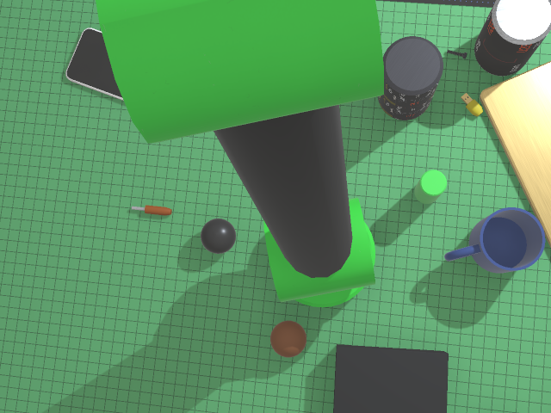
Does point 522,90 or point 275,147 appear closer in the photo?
point 275,147

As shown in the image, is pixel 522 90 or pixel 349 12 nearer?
pixel 349 12

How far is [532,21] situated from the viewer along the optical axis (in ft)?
2.638

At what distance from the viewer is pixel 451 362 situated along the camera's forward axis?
2.909 ft

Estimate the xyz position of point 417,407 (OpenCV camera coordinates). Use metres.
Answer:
(0.159, 0.224, 0.842)

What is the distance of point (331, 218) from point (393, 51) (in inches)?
12.28

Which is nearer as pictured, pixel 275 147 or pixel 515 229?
pixel 275 147

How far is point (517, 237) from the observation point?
89.3cm

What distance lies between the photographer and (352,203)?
2.616 ft

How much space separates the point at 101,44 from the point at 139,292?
32.2cm

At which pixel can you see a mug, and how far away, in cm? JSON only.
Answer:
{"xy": [504, 241], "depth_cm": 89.4}

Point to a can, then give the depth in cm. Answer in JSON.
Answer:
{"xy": [410, 77], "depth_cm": 80.9}

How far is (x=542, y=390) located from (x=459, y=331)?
0.375 ft

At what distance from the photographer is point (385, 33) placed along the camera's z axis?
0.943 m

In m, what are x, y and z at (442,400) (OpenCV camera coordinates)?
(0.186, 0.216, 0.840)

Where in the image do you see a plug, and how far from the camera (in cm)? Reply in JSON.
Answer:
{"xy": [472, 105], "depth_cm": 90.9}

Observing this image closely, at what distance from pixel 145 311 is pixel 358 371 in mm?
272

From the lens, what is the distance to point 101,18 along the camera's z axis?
28.6 centimetres

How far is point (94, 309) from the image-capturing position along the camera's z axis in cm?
93.5

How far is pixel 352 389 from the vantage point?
2.792ft
